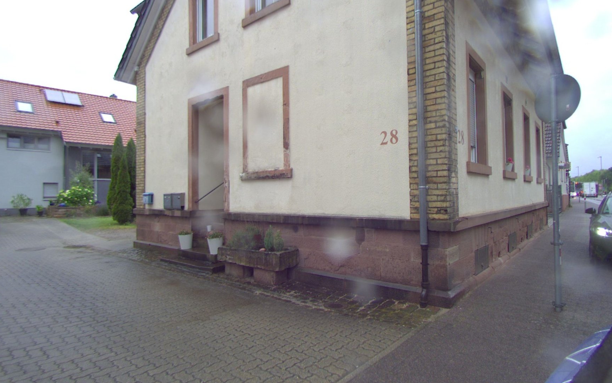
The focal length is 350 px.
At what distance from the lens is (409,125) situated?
16.6ft

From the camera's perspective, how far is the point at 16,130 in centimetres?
2275

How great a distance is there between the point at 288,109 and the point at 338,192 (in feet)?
6.21

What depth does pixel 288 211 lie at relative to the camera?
6.59m

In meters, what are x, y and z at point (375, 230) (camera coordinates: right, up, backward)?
(1.06, -0.58, -5.43)

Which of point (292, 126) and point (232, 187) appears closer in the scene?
point (292, 126)

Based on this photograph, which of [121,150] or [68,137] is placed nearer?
[121,150]

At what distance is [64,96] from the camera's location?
28.0 m

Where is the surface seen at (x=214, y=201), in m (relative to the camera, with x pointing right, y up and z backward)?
(-2.43, -0.25, -9.22)

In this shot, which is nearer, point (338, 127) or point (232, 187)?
point (338, 127)

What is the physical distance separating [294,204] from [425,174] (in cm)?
260

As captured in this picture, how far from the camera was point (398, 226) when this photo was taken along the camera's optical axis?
5104 millimetres

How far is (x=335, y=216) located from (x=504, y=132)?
4541 millimetres

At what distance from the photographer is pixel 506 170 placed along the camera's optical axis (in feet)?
25.4

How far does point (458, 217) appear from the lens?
4954mm

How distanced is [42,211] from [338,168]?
1035 inches

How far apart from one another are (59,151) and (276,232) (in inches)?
1001

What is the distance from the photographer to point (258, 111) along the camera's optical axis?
23.4ft

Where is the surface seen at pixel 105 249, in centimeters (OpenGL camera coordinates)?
(-607, -169, -1045)

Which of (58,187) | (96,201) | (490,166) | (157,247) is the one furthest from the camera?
(58,187)

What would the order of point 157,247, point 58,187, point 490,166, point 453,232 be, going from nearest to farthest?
point 453,232 < point 490,166 < point 157,247 < point 58,187

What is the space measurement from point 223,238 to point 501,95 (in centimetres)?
671

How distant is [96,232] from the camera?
47.1ft
